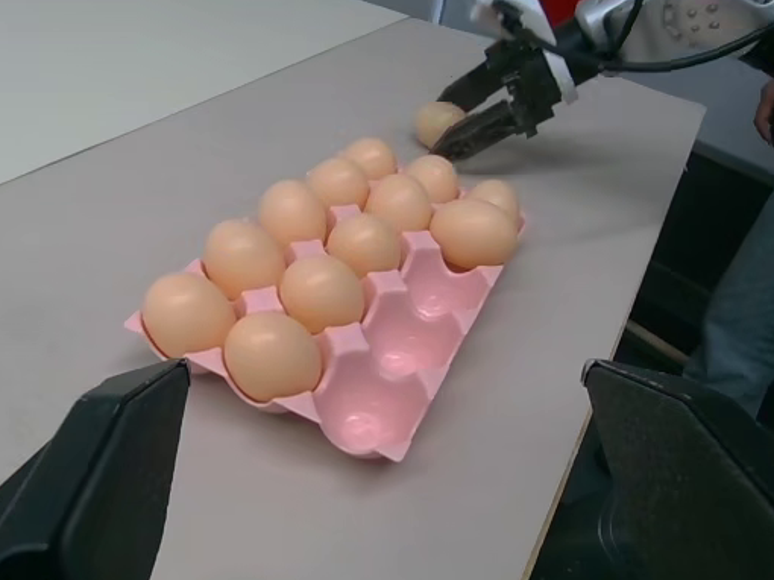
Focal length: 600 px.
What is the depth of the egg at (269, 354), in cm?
25.1
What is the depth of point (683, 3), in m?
0.373
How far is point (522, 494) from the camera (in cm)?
24.8
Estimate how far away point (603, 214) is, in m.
0.435
